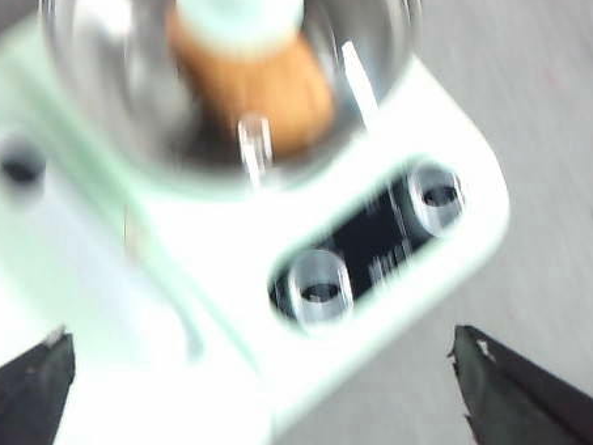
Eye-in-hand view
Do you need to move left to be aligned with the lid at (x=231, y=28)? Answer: yes
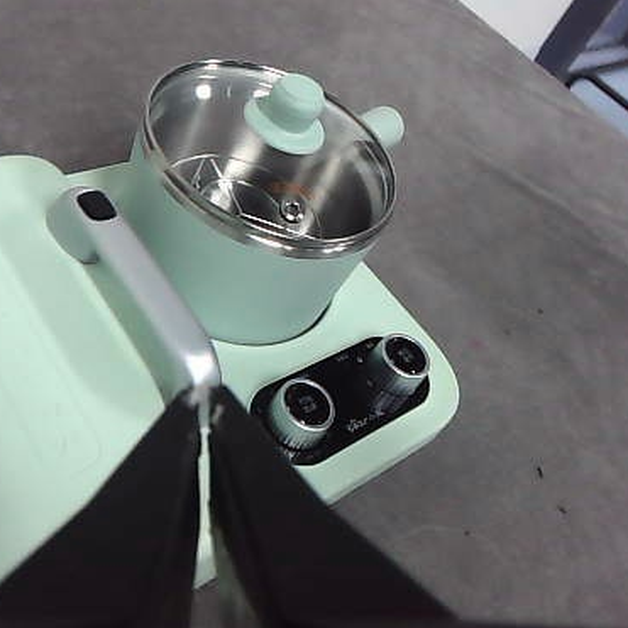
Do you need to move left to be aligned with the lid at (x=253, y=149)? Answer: no
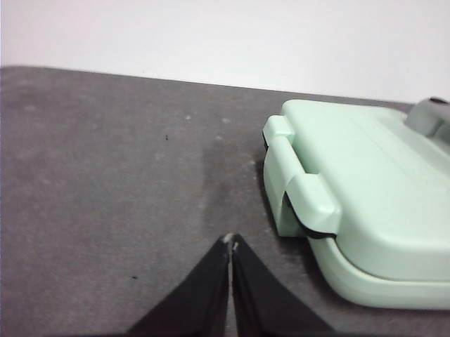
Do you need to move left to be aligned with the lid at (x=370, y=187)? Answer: no
